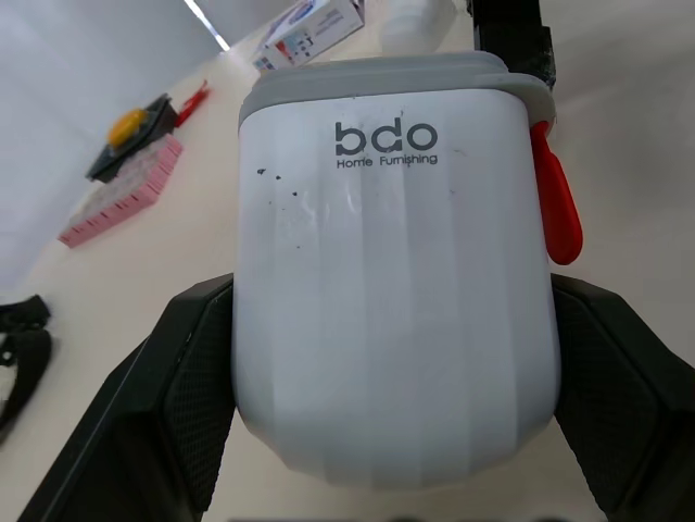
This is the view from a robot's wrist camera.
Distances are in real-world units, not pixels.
1. Calculate the distance from the spot at pixel (143, 172) to the spot at pixel (128, 165). No need to be exact.
0.07 m
2. How much farther into the scene does the spot at pixel (143, 172) lie than the spot at pixel (468, 69)? No need to be exact.
0.35 m
3. what depth is the spot at pixel (128, 165) at
No need to be exact.
0.49 m
4. Tell me the distance from the viewpoint to the spot at pixel (445, 128). No need to be exact.
0.08 m
5. Find which of the spot at pixel (283, 454) and the spot at pixel (138, 183) lies farther from the camera.
the spot at pixel (138, 183)
6. How far away does the spot at pixel (335, 447) sit from the point where this was shot? No need to be exact.
0.07 m
